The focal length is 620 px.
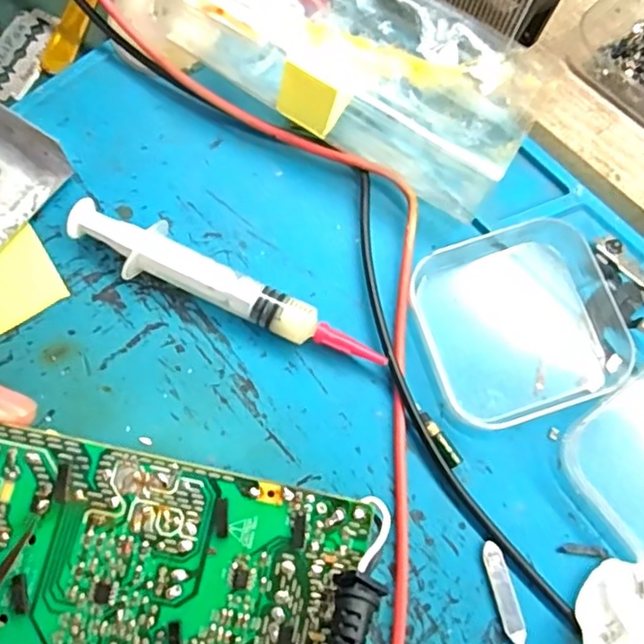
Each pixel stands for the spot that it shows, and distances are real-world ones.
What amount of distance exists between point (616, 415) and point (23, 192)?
224 millimetres

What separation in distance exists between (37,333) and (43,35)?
12.6 centimetres

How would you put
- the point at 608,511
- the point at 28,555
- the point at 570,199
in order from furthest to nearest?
the point at 570,199, the point at 608,511, the point at 28,555

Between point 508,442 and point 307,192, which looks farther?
point 307,192

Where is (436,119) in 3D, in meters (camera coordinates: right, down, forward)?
(0.037, -0.066, 0.203)

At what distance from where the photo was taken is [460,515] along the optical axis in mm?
203

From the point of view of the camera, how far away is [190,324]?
219 millimetres

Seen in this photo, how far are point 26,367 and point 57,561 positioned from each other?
0.07 m

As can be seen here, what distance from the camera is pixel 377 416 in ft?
0.69

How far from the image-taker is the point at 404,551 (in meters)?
0.20

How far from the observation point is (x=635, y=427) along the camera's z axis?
0.696 feet

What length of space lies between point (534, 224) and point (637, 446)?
0.09m

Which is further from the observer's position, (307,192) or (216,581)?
(307,192)

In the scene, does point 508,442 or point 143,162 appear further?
point 143,162

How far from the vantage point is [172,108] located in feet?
0.80

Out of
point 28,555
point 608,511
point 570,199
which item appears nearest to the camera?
point 28,555

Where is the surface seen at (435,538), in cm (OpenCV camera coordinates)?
(3.6, 7.0, 20.1)

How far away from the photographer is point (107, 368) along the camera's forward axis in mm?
213

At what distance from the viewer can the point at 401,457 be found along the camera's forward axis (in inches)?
8.17

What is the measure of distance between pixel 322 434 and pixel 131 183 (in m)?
0.12

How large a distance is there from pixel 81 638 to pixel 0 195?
0.15 meters

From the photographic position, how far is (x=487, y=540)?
0.20 meters

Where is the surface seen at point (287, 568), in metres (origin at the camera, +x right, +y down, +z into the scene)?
(-0.010, 0.068, 0.173)
